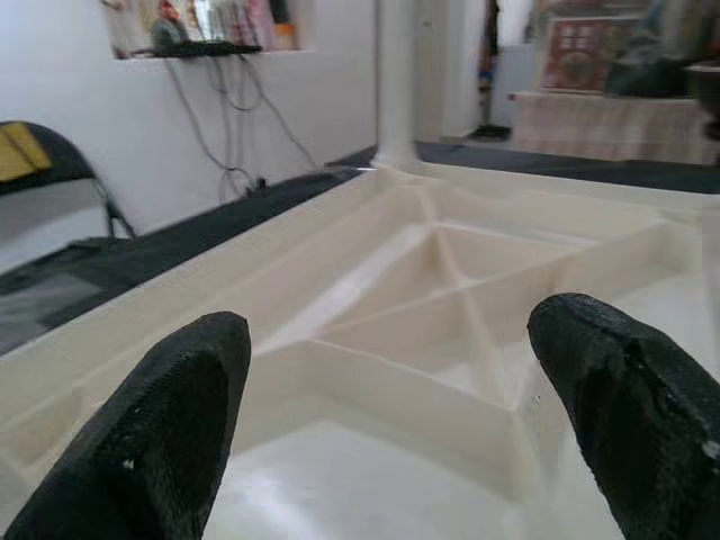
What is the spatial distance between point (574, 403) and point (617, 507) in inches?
0.69

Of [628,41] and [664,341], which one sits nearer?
[664,341]

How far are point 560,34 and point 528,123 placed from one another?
0.705 ft

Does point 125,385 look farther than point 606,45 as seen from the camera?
No

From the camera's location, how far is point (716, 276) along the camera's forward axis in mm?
265

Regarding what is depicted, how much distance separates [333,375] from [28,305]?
25.1cm

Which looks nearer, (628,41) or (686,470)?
(686,470)

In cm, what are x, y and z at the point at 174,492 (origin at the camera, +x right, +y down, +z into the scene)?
(-2.7, 3.3, 6.5)

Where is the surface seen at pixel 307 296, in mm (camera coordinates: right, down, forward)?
(-35, 21, 303)

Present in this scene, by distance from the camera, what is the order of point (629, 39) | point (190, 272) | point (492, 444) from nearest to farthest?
point (492, 444)
point (190, 272)
point (629, 39)

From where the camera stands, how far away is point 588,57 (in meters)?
1.098

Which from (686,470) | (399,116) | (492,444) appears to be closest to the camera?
(686,470)

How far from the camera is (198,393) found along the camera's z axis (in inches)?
2.93

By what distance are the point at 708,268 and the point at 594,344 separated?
26.4 cm

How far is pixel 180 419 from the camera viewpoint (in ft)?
0.228

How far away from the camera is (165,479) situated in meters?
0.064

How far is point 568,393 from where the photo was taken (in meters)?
0.086

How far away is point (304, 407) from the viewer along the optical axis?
208 millimetres

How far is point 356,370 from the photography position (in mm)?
205

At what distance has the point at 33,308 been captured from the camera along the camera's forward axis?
0.317 metres

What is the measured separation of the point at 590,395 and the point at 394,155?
45.1 cm

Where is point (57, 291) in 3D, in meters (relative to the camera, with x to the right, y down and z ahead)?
(-0.227, 0.021, 0.340)
